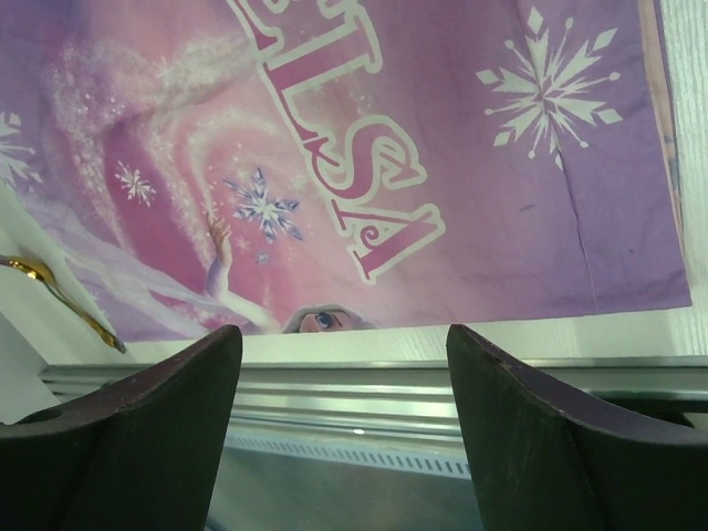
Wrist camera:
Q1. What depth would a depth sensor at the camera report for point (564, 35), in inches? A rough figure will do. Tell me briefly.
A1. 8 inches or so.

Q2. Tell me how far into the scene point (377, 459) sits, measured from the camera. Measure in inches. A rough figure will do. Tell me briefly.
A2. About 19 inches.

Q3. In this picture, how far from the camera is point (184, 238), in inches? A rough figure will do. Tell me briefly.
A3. That's 15 inches.

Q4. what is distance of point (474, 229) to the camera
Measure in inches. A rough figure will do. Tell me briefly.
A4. Close to 11 inches.

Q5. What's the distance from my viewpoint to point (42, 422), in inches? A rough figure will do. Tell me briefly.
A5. That's 3 inches.

